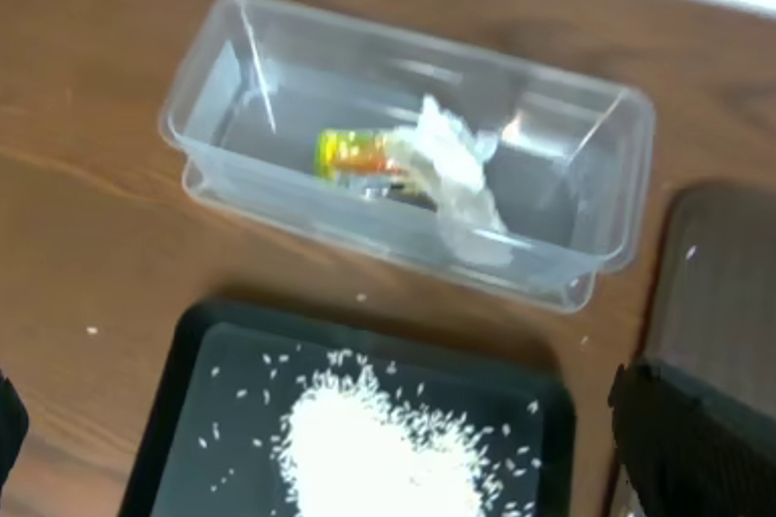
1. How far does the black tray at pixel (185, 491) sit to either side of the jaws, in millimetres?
84 left
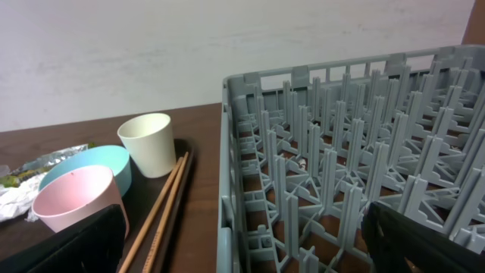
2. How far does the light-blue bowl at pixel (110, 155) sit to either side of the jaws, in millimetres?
207 left
